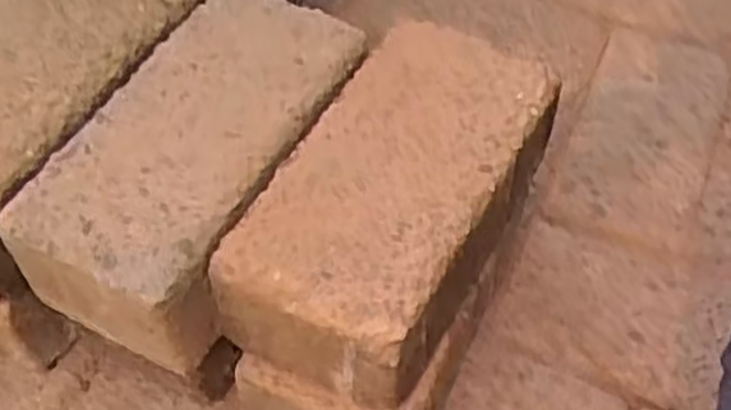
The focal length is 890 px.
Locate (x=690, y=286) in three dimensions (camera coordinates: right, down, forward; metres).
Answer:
(0.224, 0.056, 0.609)

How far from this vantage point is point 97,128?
18.89 inches

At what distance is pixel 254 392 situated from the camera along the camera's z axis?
48.7 cm

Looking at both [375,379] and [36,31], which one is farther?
[36,31]

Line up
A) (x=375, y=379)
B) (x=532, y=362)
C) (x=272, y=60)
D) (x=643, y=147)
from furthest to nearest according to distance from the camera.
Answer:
(x=643, y=147) > (x=532, y=362) > (x=272, y=60) > (x=375, y=379)

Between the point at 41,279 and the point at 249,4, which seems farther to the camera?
the point at 249,4

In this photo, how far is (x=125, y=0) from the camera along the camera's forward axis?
527 mm

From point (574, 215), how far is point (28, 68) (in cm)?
37.8

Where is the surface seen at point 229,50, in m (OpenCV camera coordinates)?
(-0.077, -0.087, 0.509)

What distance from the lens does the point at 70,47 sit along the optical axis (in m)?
0.51

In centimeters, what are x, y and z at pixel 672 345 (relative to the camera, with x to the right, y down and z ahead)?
(20.2, 9.2, 58.0)

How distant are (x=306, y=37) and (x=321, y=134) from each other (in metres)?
0.07

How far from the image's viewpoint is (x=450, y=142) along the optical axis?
1.536 ft

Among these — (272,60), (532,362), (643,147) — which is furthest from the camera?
(643,147)

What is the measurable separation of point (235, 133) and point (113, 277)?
0.336ft

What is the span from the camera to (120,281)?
421 mm

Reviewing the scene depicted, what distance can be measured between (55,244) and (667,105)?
0.48 meters

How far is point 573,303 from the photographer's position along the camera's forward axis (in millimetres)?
597

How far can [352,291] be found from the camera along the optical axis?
41.1 cm

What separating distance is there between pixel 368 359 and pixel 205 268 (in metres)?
0.09

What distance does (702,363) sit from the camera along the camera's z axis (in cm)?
57.2

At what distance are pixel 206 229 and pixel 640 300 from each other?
0.32 metres
